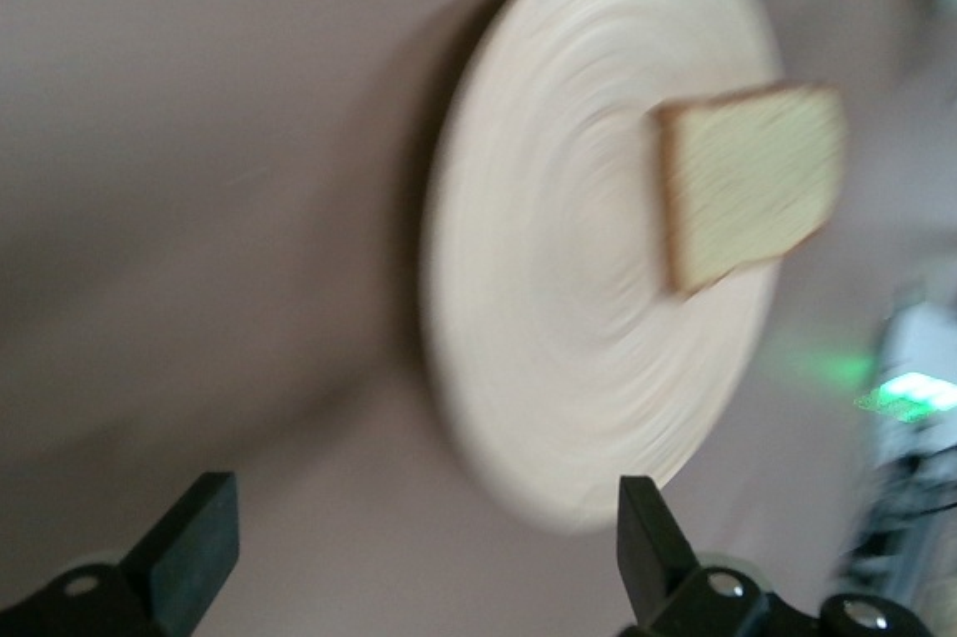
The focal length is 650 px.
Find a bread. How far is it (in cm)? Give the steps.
Location: (753, 158)
Edges: (747, 90), (761, 260)
Size in the image = √((761 - 747)² + (260 - 90)²) = 171 px
Physical size ≈ 11.2 cm
Depth = focal length · physical size / size in the image = 650 · 11.2 / 171 = 42.6 cm
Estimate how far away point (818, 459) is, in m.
0.674
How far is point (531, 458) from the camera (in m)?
0.311
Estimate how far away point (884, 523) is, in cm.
87.4
